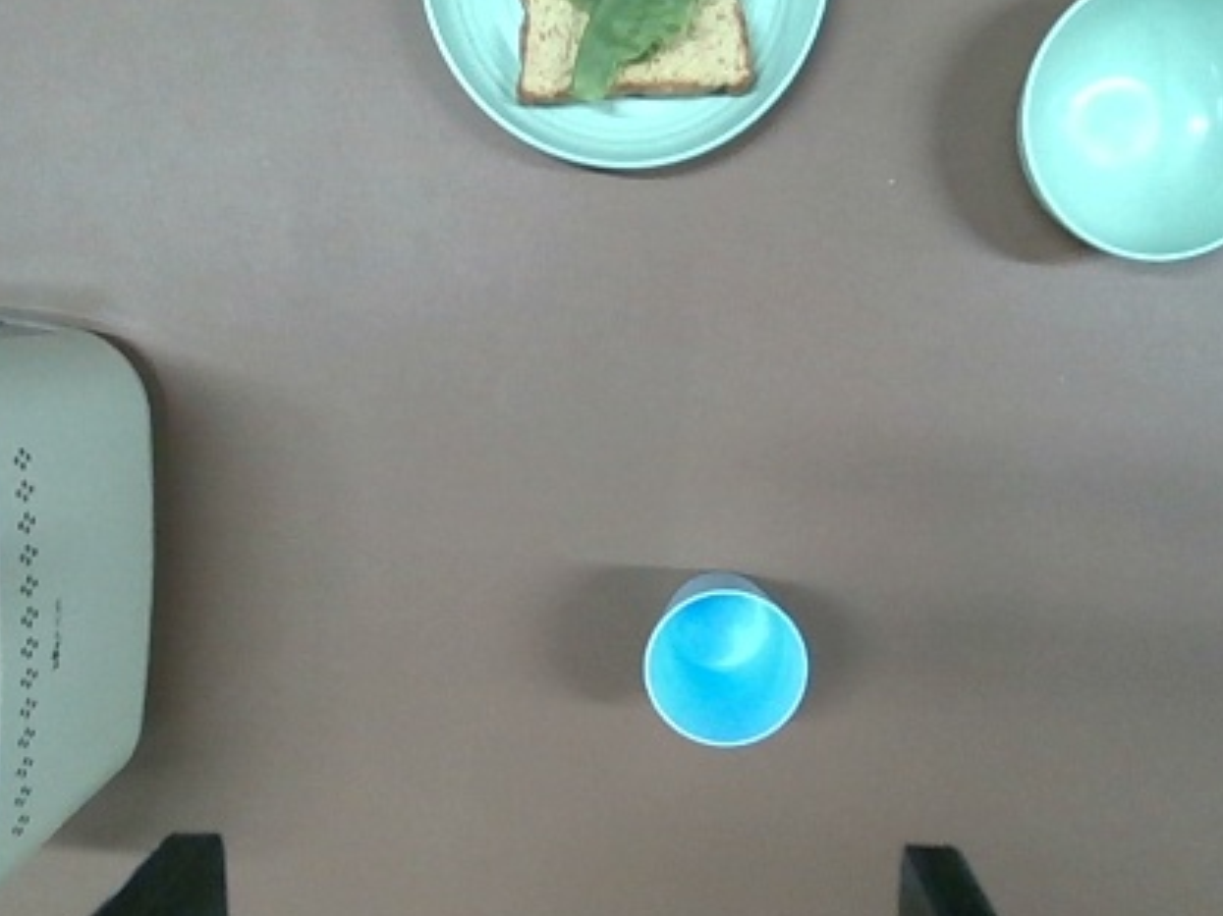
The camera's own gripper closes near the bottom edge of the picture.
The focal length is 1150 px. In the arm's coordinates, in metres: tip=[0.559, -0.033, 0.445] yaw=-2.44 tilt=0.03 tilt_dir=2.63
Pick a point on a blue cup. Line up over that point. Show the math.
Blue cup: at (729, 667)
Where the gripper would land: (610, 496)
Error right in the image ≈ 0.061 m
Error up in the image ≈ -0.089 m
Image right, in the arm's axes = (cos(yaw), sin(yaw)) = (cos(-2.44), sin(-2.44)) = (-0.764, -0.645)
Image up, in the arm's axes = (-sin(yaw), cos(yaw)) = (0.645, -0.764)
Move = error right × image right + error up × image up = 0.061 × (-0.764, -0.645) + (-0.089) × (0.645, -0.764) = (-0.104, 0.029) m
Target = tip + move = (0.559, -0.033) + (-0.104, 0.029) = (0.455, -0.004) m
Length of the move = √((-0.104)² + 0.029²) = 0.108 m
Lined up already (within 0.02 m)? 0.108 ≥ 0.02, so no
